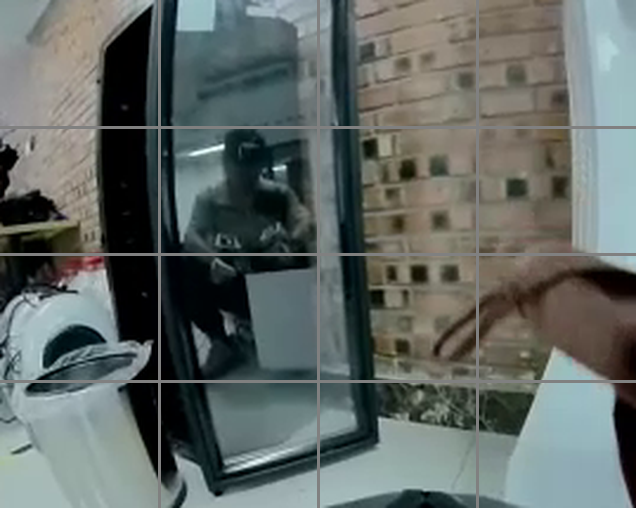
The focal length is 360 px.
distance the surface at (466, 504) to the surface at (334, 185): 670 mm
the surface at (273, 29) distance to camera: 680 mm
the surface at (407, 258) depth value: 814 mm
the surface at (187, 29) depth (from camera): 637 mm
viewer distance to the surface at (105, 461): 554 mm
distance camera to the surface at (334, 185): 714 mm
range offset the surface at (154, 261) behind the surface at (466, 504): 533 mm
